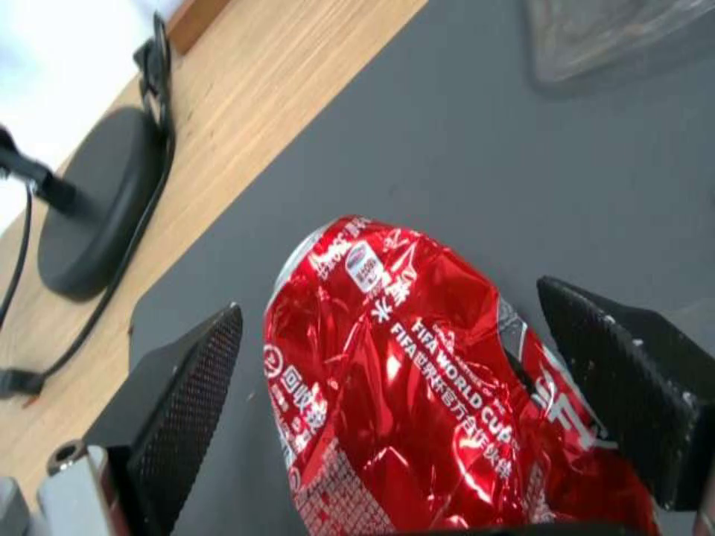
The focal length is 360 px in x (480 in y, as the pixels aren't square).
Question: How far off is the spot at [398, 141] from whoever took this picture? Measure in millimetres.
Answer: 207 millimetres.

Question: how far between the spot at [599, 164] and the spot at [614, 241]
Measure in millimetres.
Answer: 27 millimetres.

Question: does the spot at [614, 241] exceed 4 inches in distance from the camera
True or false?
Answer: True.

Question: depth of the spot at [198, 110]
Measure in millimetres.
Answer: 344 millimetres.

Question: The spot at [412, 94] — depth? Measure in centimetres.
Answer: 21.3 centimetres.

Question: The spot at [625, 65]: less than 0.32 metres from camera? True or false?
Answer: True.

